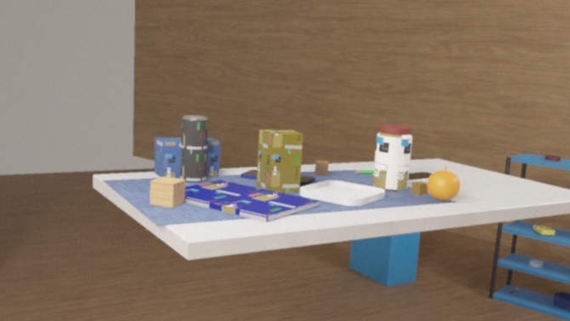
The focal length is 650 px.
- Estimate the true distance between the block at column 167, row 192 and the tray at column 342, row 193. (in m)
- around 0.37 metres
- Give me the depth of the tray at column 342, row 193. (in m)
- around 1.30 metres
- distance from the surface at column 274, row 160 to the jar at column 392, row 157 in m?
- around 0.26 metres
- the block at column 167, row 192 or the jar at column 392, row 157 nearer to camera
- the block
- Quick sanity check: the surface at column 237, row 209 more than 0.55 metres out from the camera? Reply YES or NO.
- YES
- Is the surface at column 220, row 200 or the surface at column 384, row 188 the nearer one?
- the surface at column 220, row 200
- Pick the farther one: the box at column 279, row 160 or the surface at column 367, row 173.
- the surface at column 367, row 173
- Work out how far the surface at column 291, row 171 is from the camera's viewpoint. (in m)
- around 1.28 metres
